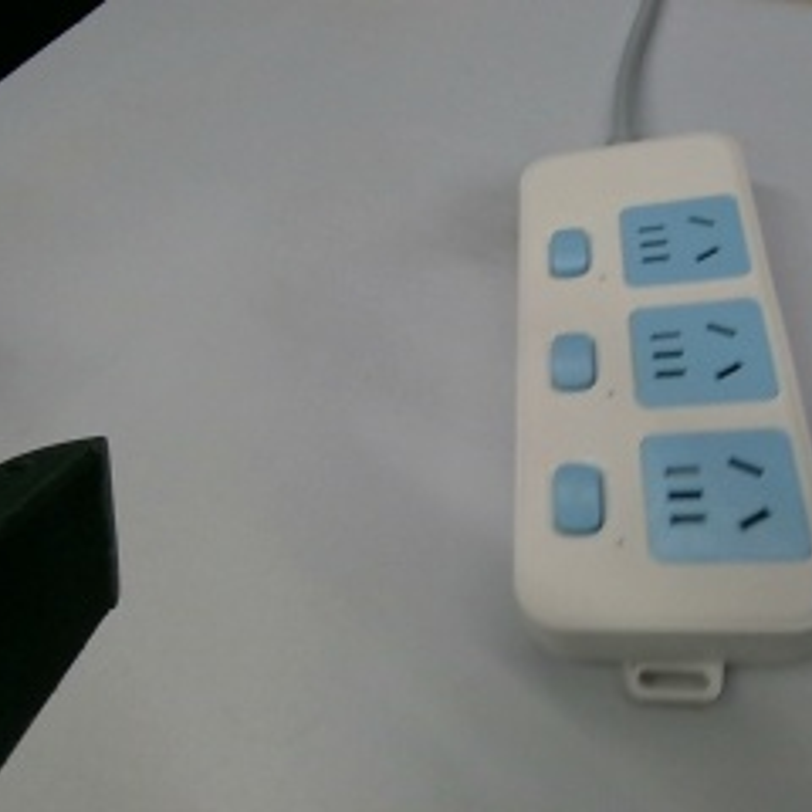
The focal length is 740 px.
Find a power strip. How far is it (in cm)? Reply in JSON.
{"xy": [674, 522], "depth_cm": 17.2}
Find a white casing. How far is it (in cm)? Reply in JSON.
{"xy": [668, 617], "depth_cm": 16.2}
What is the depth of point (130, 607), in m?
0.24
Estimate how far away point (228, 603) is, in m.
0.23
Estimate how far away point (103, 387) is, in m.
0.30
